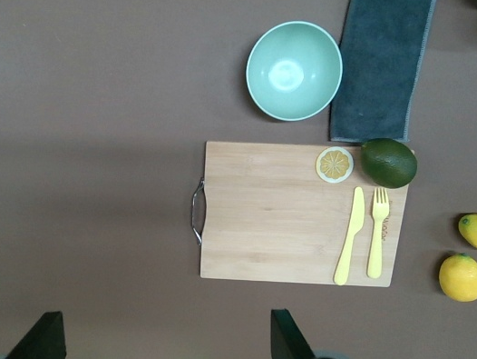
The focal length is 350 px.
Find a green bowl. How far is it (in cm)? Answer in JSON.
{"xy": [295, 63], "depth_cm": 52.7}
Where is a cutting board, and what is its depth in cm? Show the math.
Position in the image: (277, 222)
Edge pixels: (206, 209), (402, 218)
Apparent span = sqrt((402 - 206)**2 + (218 - 209)**2) = 196 px
Real span ~ 32.4 cm
Depth = focal length * real span / apparent span = 350 * 32.4 / 196 = 57.9 cm
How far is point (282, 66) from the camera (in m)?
0.53
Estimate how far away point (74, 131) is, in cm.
57.2
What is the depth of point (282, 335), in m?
0.13
